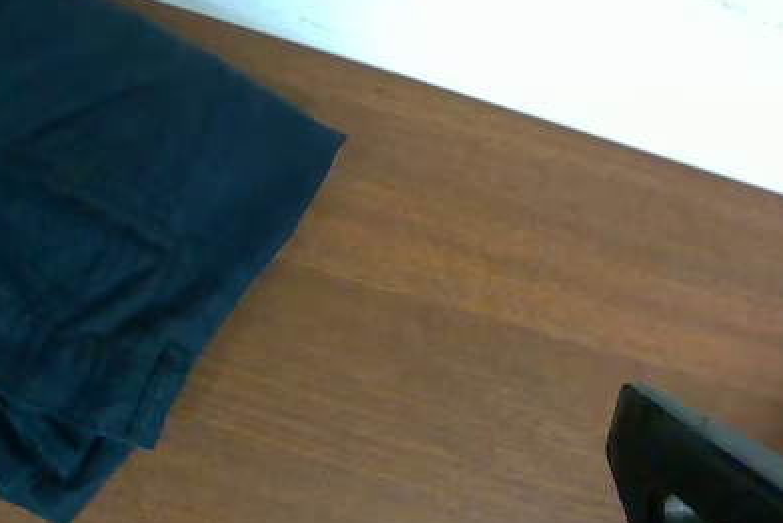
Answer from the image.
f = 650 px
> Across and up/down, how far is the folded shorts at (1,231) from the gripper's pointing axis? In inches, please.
It's 6.1 inches to the left and 3.7 inches down.
